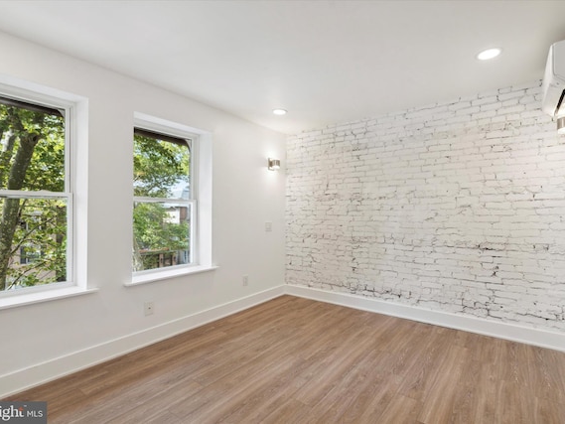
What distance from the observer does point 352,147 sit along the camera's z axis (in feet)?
13.3

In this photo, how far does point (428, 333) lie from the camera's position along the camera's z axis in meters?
3.10

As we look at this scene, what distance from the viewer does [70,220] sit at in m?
2.63

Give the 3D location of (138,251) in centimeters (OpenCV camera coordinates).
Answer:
(-150, 42, 315)

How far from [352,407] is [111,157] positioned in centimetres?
279

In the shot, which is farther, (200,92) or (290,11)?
(200,92)

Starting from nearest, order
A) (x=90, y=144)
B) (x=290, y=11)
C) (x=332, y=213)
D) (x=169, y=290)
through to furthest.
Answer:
(x=290, y=11), (x=90, y=144), (x=169, y=290), (x=332, y=213)

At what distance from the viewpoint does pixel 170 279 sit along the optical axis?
314 cm

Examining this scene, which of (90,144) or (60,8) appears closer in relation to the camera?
(60,8)

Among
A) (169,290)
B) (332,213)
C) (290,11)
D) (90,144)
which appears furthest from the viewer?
(332,213)

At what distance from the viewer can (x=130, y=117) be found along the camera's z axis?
2846 mm

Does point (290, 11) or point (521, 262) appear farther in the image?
point (521, 262)

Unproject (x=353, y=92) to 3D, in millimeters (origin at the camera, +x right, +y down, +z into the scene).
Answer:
(757, -1272, 3108)

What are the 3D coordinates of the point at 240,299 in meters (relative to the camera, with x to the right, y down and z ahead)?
(-0.54, 1.16, 3.93)

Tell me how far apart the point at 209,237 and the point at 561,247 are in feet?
12.0

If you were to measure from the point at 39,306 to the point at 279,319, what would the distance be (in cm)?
228

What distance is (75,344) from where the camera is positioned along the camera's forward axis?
2.47 meters

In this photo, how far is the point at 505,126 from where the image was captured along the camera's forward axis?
294 cm

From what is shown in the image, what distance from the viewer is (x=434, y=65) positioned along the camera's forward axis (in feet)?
8.16

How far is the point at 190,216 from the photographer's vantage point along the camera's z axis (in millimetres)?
3651

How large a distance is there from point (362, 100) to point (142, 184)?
259cm

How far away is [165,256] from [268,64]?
7.57 ft

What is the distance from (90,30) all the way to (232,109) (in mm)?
1703
